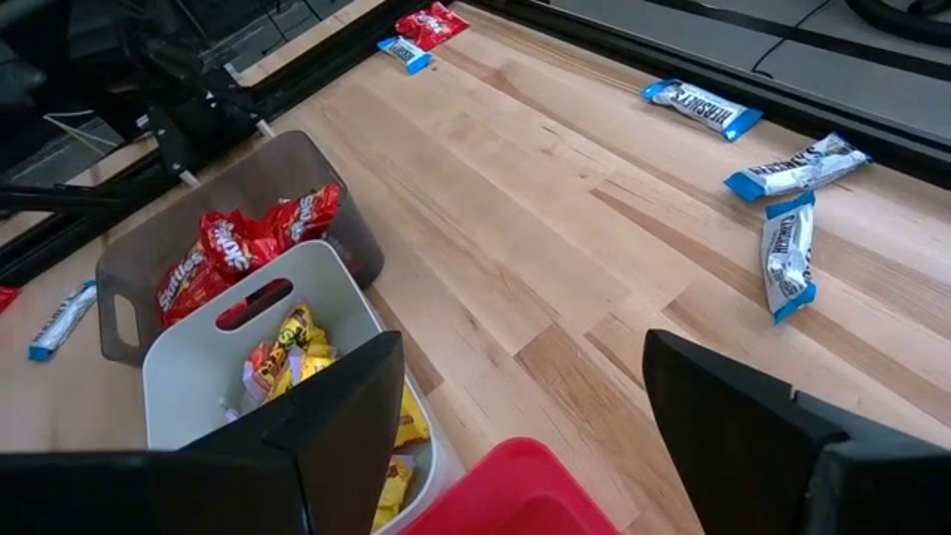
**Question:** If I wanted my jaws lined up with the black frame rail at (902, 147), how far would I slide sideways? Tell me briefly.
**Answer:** About 26 cm to the right, I think.

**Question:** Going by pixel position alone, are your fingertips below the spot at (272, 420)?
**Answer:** No.

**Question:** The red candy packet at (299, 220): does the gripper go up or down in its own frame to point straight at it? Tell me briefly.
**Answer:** It's down.

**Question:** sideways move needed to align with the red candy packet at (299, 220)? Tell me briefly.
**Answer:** Roughly 15 cm to the left.

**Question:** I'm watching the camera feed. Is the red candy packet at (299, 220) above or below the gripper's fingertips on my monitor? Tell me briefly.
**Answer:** In the picture, the red candy packet at (299, 220) is above the gripper's fingertips.

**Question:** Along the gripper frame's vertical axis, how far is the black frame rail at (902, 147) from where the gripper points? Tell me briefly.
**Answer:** Roughly 2 cm up.

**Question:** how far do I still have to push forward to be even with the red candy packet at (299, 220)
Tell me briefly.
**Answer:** 26 cm along the approach axis.

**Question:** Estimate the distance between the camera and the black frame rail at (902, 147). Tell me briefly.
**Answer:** It's 31 cm away.

